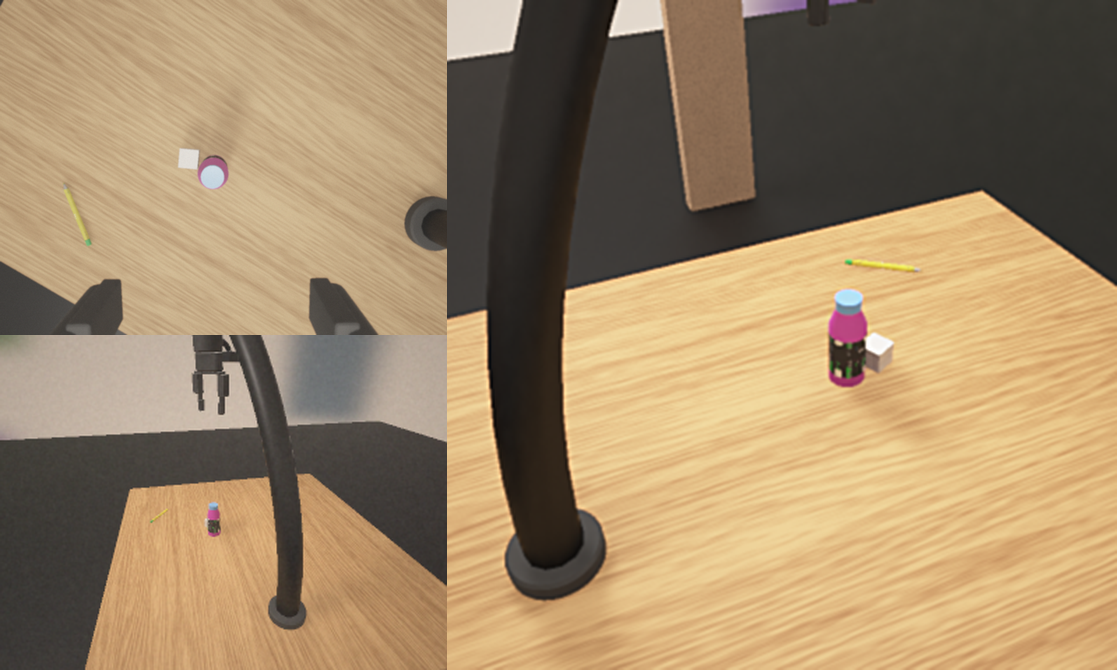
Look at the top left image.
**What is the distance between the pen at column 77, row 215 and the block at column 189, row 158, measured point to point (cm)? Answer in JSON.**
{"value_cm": 21.3}

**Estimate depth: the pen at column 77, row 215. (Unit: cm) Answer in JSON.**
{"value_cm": 52.9}

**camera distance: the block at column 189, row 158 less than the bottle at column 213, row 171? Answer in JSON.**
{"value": false}

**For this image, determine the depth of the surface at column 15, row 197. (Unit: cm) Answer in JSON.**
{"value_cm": 53.3}

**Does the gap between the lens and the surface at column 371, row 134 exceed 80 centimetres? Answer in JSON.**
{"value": false}

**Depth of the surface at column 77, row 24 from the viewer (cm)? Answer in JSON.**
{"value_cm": 50.6}

